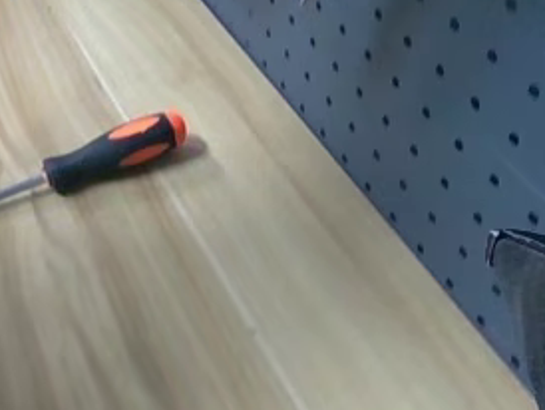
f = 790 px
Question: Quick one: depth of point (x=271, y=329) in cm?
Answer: Approximately 38.5 cm

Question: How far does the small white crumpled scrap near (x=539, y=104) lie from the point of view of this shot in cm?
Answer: Not found

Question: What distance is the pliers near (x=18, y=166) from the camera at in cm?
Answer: Not visible

